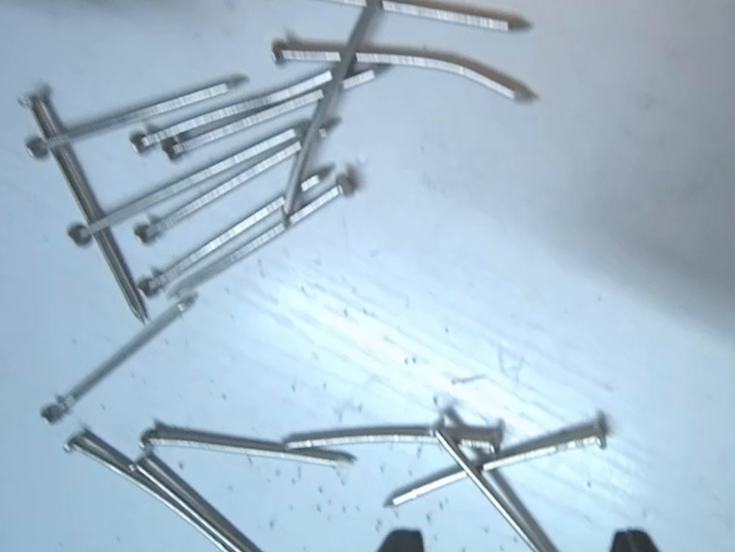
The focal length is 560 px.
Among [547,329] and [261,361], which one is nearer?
[547,329]

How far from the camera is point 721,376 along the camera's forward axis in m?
0.135

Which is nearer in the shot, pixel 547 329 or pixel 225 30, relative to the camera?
pixel 547 329

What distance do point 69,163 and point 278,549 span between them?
0.137m

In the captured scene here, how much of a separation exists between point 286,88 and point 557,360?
0.350ft

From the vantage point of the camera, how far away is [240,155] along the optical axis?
182mm

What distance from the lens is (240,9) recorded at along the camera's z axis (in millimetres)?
172

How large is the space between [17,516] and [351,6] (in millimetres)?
220

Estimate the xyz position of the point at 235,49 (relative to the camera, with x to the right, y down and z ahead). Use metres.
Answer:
(-0.036, -0.062, 0.175)

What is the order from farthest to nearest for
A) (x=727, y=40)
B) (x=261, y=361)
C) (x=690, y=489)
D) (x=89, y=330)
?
(x=89, y=330), (x=261, y=361), (x=690, y=489), (x=727, y=40)

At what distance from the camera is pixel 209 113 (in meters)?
0.183

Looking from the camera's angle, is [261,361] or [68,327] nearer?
[261,361]

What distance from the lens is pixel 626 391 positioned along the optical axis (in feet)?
0.484

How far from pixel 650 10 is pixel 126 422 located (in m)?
0.209

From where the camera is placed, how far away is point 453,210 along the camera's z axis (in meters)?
0.158

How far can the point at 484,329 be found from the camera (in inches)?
6.36

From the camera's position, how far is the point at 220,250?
19.3 cm

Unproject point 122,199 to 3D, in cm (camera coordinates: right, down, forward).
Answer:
(-7.4, -2.4, 20.4)

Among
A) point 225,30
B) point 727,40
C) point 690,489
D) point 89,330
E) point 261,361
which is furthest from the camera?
point 89,330

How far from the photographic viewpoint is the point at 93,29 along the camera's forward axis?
0.194 m

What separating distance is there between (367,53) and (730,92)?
0.097 meters

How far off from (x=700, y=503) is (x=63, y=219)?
0.216 m

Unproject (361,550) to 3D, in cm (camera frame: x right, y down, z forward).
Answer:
(0.0, 8.4, 19.7)
